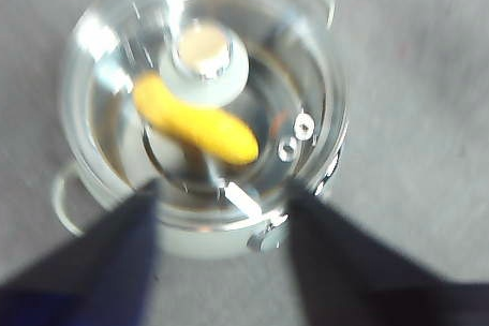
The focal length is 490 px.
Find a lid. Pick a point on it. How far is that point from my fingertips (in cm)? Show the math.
Where the fingertips would meet: pixel (225, 210), depth ~ 12.3 cm
Lid: pixel (267, 56), depth ~ 46.1 cm
Ahead = object depth - fingertip depth = 46.1 - 12.3 = 33.8 cm
Right of the fingertips ~ 4.3 cm
Down from the fingertips ~ -6.5 cm
Total distance = sqrt(ahead**2 + right**2 + down**2) = sqrt(33.8**2 + 4.3**2 + (-6.5)**2) = 34.7 cm
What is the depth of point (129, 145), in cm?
48.7
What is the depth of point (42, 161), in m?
0.52
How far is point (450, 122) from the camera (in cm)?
53.3
